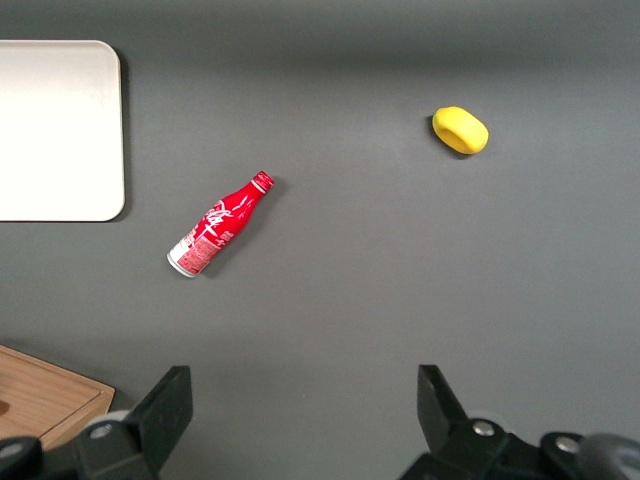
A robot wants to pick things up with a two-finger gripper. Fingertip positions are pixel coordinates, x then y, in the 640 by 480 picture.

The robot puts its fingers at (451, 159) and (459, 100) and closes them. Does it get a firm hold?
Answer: Yes

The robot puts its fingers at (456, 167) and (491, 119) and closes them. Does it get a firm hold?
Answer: Yes

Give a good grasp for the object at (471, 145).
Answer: [[441, 151], [471, 109]]

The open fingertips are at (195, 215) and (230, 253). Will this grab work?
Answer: Yes

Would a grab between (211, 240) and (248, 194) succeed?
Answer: No

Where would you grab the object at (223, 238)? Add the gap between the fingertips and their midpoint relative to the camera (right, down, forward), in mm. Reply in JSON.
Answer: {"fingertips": [[207, 205], [241, 239]], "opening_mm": 70, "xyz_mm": [-148, -26, 571]}

